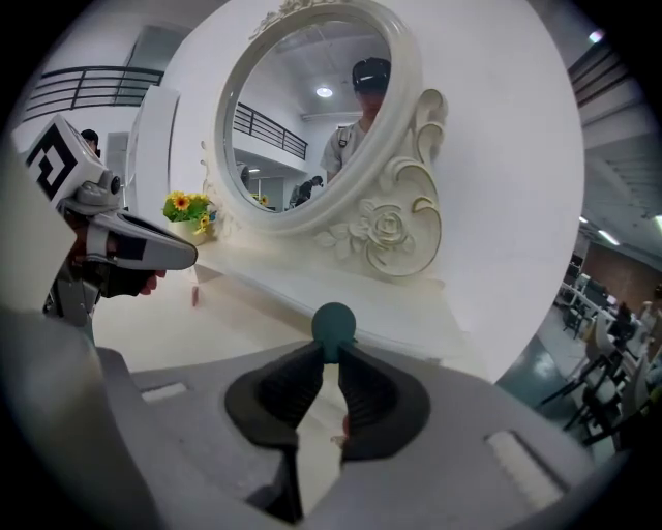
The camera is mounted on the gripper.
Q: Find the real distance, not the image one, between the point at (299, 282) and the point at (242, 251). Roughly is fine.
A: 9 inches
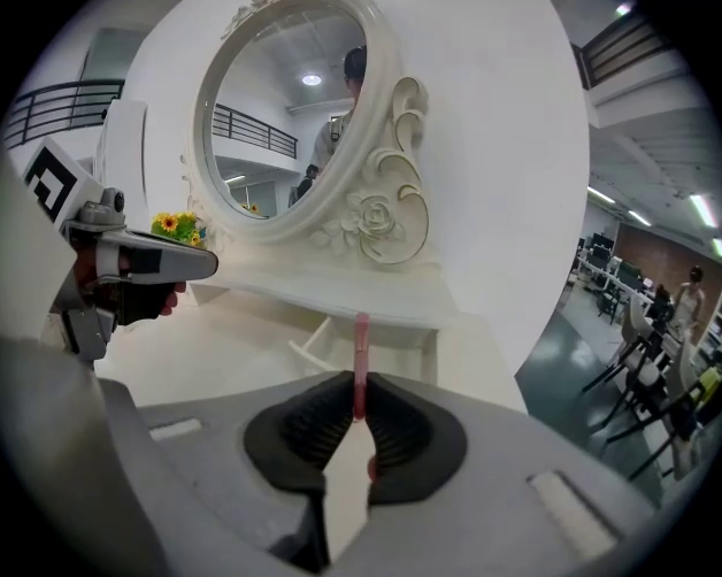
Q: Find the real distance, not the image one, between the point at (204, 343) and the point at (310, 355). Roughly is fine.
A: 10 inches
